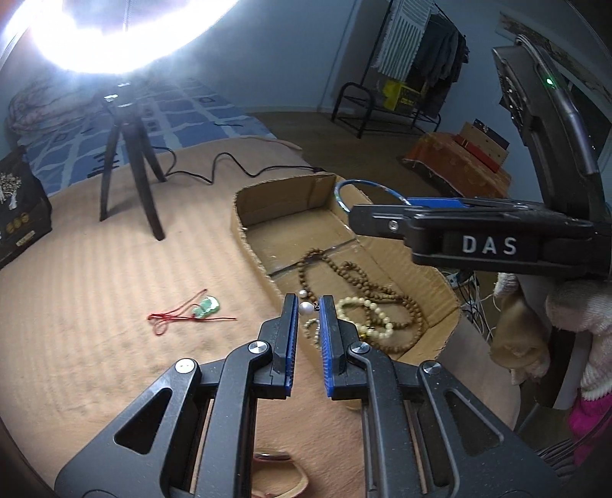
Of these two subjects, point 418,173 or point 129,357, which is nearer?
point 129,357

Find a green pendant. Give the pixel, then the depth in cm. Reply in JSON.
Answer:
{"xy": [205, 307], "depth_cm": 22.1}

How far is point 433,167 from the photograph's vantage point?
4.350 ft

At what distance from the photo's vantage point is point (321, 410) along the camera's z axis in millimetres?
180

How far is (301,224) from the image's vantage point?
1.078 feet

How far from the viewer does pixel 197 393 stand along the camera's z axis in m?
0.059

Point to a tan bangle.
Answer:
(275,475)

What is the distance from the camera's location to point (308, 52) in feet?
4.479

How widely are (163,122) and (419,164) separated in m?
1.471

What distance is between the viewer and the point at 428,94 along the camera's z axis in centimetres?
174.8

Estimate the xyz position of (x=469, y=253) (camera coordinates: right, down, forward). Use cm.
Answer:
(5.7, 0.4, 6.8)

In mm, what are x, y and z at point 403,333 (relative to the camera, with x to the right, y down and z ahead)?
(115, 107, 247)

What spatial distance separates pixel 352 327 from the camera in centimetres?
9.5

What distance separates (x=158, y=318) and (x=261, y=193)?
7.39 inches

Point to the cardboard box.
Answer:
(253,245)

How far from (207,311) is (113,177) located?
32.8cm

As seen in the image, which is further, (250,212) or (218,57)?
(218,57)

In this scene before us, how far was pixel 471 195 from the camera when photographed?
3.877 feet

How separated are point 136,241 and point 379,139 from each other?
6.156 feet

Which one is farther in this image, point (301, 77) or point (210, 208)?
point (301, 77)
